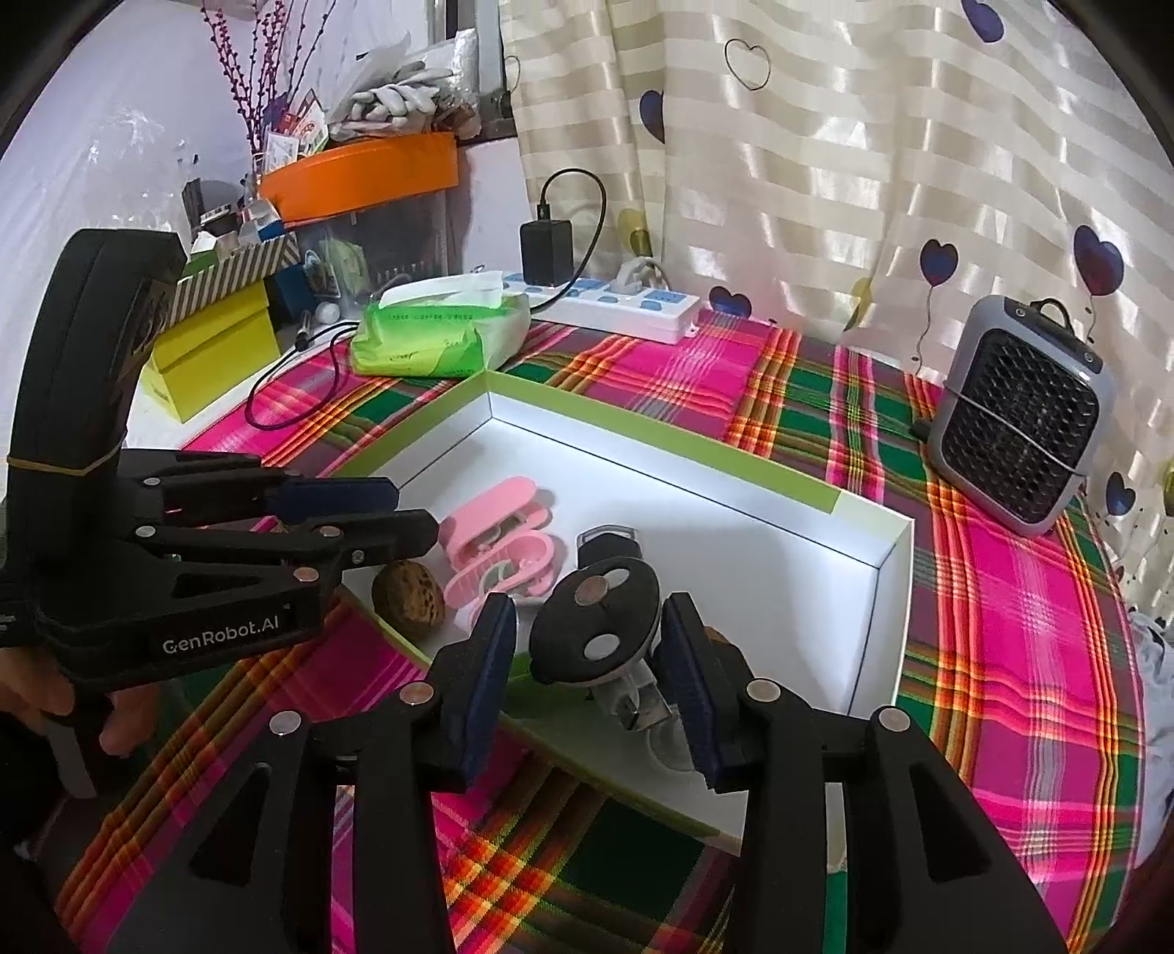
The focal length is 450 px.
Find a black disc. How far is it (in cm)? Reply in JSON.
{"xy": [625, 607], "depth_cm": 11.7}
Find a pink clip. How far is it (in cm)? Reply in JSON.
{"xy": [507, 508], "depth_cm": 18.5}
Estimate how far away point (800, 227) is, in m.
0.325
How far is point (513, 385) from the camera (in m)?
0.248
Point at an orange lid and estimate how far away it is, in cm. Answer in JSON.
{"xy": [365, 173], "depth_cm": 34.5}
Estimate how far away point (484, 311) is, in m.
0.316
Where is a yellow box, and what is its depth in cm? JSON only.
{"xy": [213, 349], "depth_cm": 32.2}
